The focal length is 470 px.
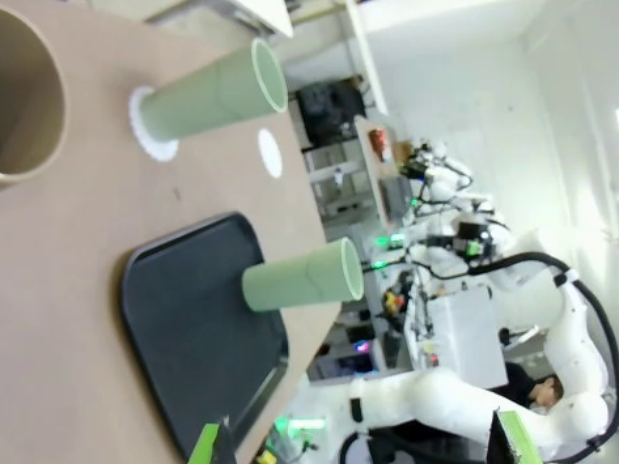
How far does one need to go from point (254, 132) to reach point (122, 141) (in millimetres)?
404

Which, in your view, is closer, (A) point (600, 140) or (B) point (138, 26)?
(B) point (138, 26)

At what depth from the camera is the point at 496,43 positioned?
451.0 cm

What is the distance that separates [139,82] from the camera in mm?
549

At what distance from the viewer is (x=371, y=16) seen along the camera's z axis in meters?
3.688

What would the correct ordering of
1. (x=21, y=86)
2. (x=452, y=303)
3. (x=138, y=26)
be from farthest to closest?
(x=452, y=303)
(x=138, y=26)
(x=21, y=86)

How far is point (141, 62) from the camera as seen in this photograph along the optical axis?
1.843ft

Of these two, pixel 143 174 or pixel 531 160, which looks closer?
pixel 143 174

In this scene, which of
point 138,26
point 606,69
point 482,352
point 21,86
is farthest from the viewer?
point 606,69

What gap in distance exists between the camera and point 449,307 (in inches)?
100.62

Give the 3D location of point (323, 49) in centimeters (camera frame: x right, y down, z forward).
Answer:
(11.0, -152.4, 379.3)

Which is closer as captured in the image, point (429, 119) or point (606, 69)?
point (606, 69)

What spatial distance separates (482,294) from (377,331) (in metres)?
0.650

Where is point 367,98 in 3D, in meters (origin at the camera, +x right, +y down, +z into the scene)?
(0.457, -1.081, 3.758)

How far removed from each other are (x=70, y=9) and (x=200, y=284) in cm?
36.3

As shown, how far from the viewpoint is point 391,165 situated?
102.85 inches

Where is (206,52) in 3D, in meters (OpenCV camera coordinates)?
(-0.172, -0.299, 0.749)

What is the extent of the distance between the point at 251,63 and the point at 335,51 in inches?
141.97

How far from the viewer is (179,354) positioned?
1.653 feet

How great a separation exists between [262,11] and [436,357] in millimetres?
1924

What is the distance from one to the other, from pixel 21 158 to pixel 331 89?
10.777 feet

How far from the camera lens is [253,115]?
1.704 ft

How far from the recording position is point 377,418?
38.26 inches
